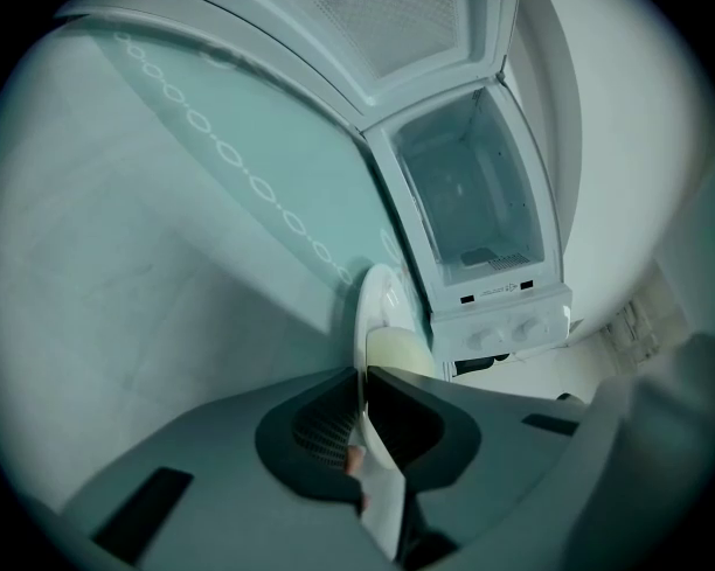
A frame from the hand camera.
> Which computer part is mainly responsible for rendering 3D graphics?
The graphics processor (GPU)
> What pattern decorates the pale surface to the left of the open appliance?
It has a chain-like line of white loops.
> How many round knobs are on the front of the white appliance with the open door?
There are two round knobs.
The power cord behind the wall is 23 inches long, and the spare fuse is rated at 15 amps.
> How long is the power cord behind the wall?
The power cord is 23 inches long.
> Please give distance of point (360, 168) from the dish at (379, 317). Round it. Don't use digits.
twenty-two centimetres
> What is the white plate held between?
The gripper's two jaws
